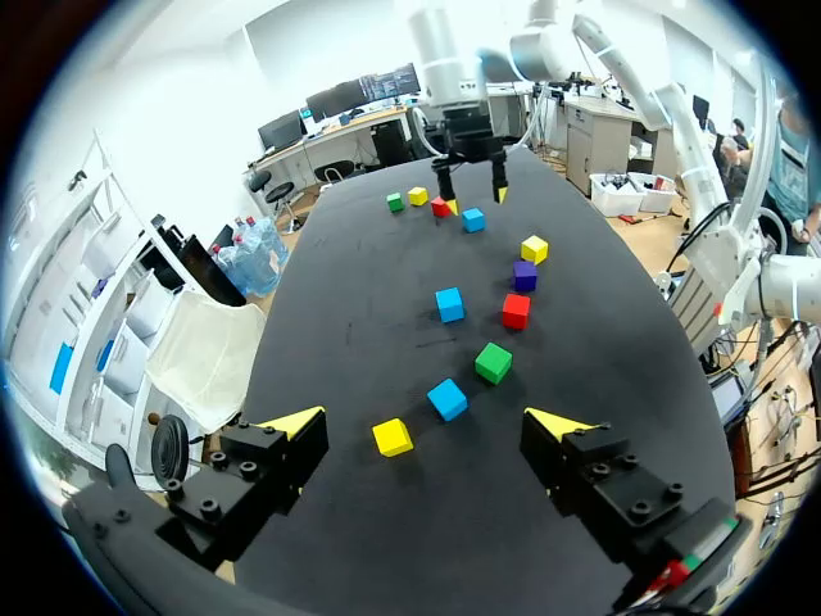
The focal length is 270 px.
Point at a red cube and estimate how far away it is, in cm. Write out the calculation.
Position in the image: (517, 304)
Opposite edges: (513, 327), (518, 295)
Size in the image = √((518 − 513)² + (327 − 295)²) = 32 px
Actual size ≈ 4.0 cm
Distance from the camera = focal length × actual size ÷ size in the image = 270 × 4.0 ÷ 32 = 33.8 cm
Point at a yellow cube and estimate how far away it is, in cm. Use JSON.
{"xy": [391, 435], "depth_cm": 25.3}
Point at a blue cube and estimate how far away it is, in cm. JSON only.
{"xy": [445, 397], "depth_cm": 26.9}
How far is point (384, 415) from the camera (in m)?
0.299
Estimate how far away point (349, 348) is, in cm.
37.1
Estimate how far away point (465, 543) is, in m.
0.191
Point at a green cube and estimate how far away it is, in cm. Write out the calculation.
Position in the image: (494, 359)
Opposite edges: (484, 376), (502, 348)
Size in the image = √((502 − 484)² + (376 − 348)²) = 33 px
Actual size ≈ 3.7 cm
Distance from the camera = focal length × actual size ÷ size in the image = 270 × 3.7 ÷ 33 = 30.3 cm
